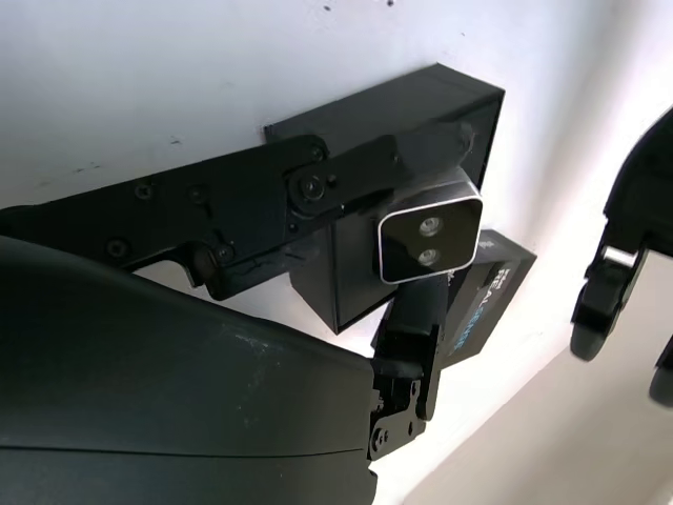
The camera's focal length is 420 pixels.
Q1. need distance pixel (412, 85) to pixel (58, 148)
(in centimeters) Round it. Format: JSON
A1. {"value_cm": 12}

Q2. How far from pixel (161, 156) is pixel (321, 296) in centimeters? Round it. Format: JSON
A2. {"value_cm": 8}

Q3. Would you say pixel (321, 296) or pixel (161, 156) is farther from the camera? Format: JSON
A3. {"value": "pixel (321, 296)"}

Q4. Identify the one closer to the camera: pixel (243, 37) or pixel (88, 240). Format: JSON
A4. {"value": "pixel (88, 240)"}

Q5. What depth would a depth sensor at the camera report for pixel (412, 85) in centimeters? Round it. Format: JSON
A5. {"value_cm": 16}

